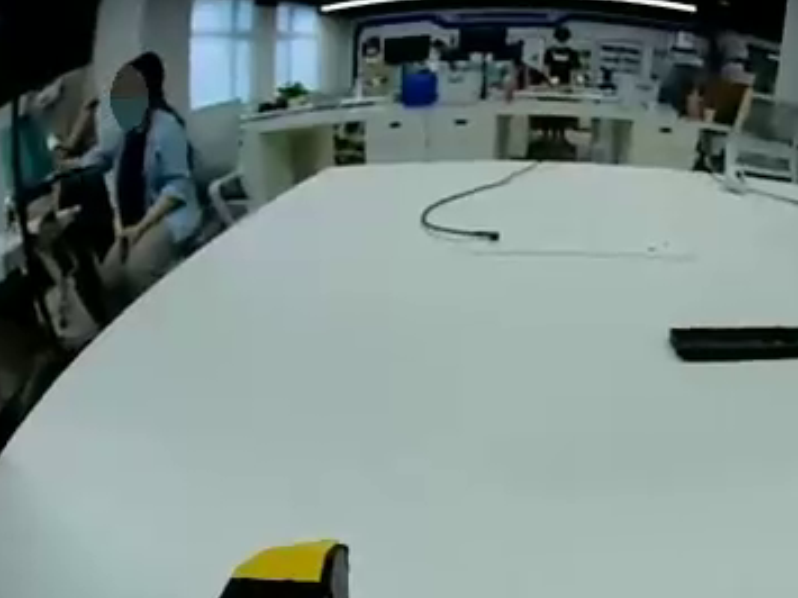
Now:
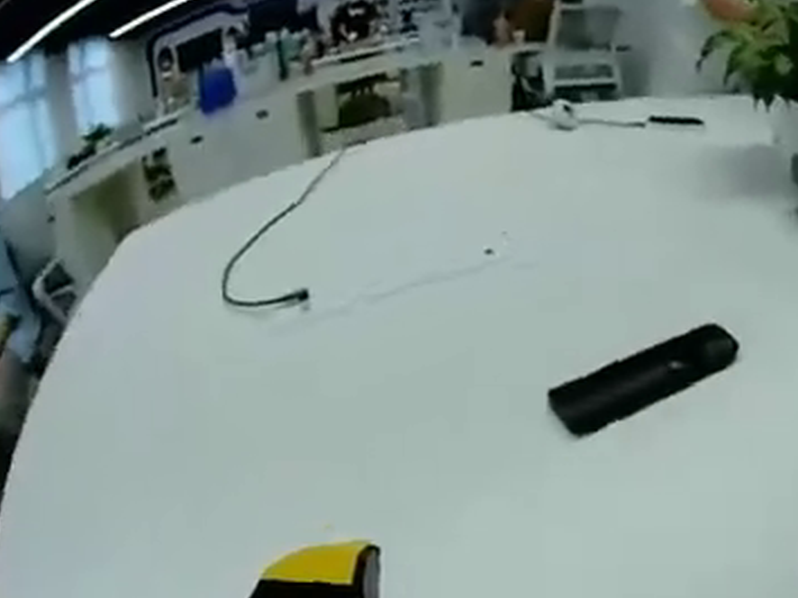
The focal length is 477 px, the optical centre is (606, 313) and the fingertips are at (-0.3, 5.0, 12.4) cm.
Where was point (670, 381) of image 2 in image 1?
[769, 350]
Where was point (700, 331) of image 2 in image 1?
out of view
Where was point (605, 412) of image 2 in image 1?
[714, 353]
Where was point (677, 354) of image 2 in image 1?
[779, 336]
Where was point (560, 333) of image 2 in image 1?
[690, 305]
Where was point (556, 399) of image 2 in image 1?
[676, 335]
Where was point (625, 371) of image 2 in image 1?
[735, 335]
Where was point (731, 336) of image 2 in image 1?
out of view
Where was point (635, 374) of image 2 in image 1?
[742, 338]
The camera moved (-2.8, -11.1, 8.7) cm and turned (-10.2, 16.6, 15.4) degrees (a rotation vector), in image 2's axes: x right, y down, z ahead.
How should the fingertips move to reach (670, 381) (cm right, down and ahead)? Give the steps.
In image 1: (769, 350)
Lens distortion: small
Without the rotation = (769, 350) rotated by (10.2, -16.6, -15.4) degrees = (619, 241)
Disparity in y = 241 - 381 = -140 px
Pixels from centre = 241 - 313 = -72 px
Depth = (focal length · move down - pixels from centre · move ahead) / disparity = (477 · (-11.1) - (-72) · 8.7) / (-140) = (-5294.7 - (-626.4)) / (-140) = -4668.3 / (-140) = 33.3 cm
Right of the camera = (x - centre x) · depth / focal length = (670 - 606) · 33.3 / 477 = 4.5 cm
Down from the camera = (y - centre y) · depth / focal length = (381 - 313) · 33.3 / 477 = 4.7 cm
From the fingertips = (right, down, depth) - fingertips = (4.5, 4.7, 33.3) - (-0.3, 5.0, 12.4) = (4.8, -0.3, 20.9) cm
Would the fingertips close on that exact spot? no
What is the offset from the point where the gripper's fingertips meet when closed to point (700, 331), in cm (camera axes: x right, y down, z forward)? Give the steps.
In image 1: out of view, so can't triangulate
Depth ≈ 37.1 cm
Right of the camera = (x - centre x) · depth / focal length = (700 - 606) · 37.1 / 477 = 7.3 cm
Down from the camera = (y - centre y) · depth / focal length = (331 - 313) · 37.1 / 477 = 1.4 cm
From the fingertips = (right, down, depth) - fingertips = (7.3, 1.4, 37.1) - (-0.3, 5.0, 12.4) = (7.6, -3.6, 24.7) cm
Would the fingertips close on that exact spot? no
